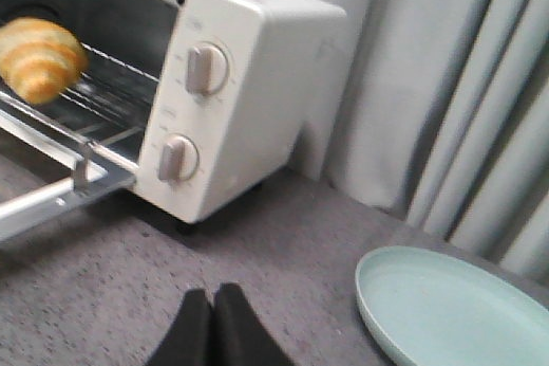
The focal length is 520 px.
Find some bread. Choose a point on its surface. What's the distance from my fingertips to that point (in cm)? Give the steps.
Where the fingertips would meet: at (218, 325), depth ≈ 11.7 cm
Bread: at (36, 55), depth ≈ 43.3 cm
Forward = object depth - fingertip depth = 43.3 - 11.7 = 31.6 cm
Right of the fingertips ≈ -15.0 cm
Down from the fingertips ≈ -13.9 cm
Distance = √(forward² + right² + down²) = √(31.6² + (-15.0)² + (-13.9)²) = 37.6 cm
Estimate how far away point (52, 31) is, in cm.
45.4
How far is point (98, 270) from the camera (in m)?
0.382
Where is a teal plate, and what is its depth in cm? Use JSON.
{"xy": [460, 330], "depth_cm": 43.5}
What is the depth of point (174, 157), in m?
0.397
